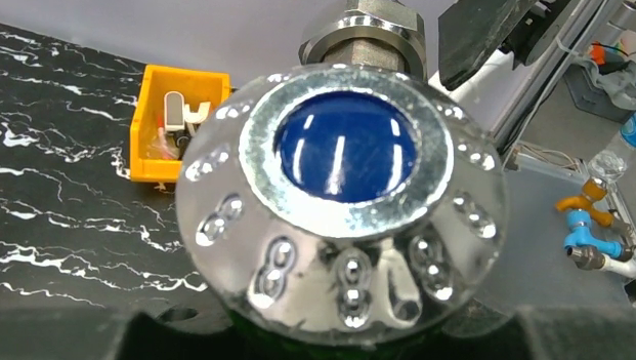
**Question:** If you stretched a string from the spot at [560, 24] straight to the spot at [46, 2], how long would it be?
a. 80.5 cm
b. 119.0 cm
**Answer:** a.

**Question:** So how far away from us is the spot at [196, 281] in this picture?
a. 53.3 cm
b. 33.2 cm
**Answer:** a.

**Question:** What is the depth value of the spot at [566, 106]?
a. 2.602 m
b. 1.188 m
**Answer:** a.

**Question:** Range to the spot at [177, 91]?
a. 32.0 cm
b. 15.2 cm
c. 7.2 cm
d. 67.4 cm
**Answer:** d.

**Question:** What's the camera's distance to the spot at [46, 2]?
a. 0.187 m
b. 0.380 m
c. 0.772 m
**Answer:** c.

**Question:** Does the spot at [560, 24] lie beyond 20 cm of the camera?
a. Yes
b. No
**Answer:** a.

